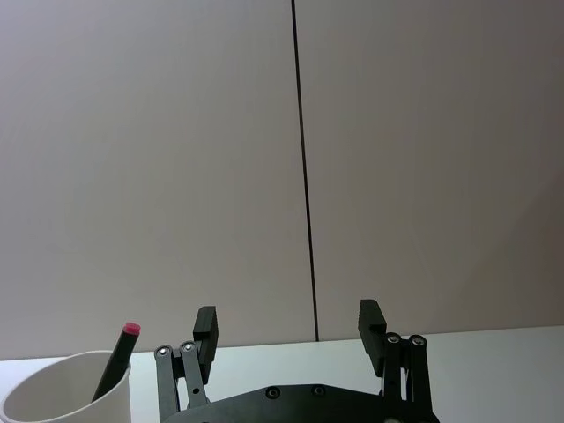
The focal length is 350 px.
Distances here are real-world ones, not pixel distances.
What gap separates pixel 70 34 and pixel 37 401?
16.30 inches

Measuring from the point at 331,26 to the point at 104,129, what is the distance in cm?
32.0

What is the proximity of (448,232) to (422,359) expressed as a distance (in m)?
0.371

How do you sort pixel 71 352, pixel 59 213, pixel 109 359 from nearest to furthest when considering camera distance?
pixel 109 359 → pixel 59 213 → pixel 71 352

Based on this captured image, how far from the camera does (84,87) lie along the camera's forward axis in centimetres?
44.8

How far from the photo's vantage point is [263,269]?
0.492 meters

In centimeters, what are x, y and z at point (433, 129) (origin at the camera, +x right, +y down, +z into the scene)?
(19.6, -10.6, 44.0)

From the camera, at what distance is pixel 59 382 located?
0.986 feet

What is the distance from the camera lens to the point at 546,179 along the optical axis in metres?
0.445

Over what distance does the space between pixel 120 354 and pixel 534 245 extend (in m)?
0.515

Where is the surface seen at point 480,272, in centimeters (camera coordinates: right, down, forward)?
(27.9, 8.4, 47.8)

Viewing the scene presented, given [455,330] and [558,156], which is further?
[455,330]

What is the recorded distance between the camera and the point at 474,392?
1.275 feet

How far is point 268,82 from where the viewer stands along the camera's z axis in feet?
1.444

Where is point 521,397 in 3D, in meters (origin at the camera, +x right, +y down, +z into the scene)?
(0.266, 0.204, 0.378)

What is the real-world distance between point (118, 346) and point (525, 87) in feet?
1.733

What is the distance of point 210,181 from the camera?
18.46 inches

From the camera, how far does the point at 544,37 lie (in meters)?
0.409

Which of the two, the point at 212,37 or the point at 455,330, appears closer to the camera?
the point at 212,37

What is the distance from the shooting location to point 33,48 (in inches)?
17.24

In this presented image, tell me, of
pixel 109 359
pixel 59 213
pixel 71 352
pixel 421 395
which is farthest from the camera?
pixel 71 352

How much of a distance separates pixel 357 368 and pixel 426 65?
39.0 cm
